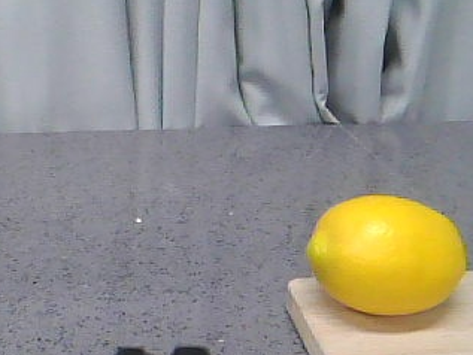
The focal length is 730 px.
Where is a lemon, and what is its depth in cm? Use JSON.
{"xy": [390, 257], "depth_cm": 36.8}
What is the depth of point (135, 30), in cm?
70.8
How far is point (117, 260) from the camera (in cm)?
49.4
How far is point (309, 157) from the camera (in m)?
0.671
